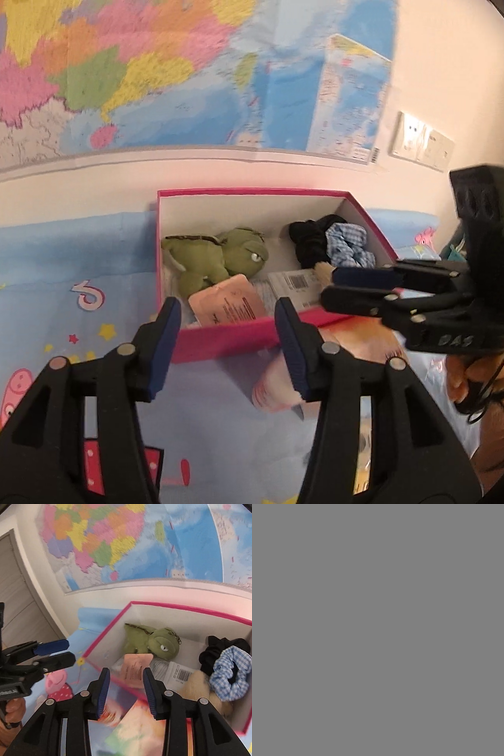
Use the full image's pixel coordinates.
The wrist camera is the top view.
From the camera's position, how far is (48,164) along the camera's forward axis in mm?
210

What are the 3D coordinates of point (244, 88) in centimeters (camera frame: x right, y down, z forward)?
(-0.4, -19.1, 23.3)

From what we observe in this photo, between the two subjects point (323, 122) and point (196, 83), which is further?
point (323, 122)

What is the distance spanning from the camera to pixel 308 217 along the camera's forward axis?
360mm

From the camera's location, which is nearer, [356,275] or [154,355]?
[154,355]

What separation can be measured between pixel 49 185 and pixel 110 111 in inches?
5.48

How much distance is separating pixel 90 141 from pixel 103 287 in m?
0.190

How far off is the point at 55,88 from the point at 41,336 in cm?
29.9

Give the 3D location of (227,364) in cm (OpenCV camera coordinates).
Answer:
(-2.4, 12.0, 23.6)

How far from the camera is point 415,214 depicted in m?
0.483

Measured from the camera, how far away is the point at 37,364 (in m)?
0.163

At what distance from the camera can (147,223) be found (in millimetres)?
301

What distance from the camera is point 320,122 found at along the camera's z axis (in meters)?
0.289

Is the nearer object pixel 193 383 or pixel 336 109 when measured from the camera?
pixel 193 383

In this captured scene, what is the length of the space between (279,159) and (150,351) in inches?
11.81

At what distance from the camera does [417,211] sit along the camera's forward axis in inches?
19.27

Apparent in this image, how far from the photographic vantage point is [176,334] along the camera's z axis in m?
0.100
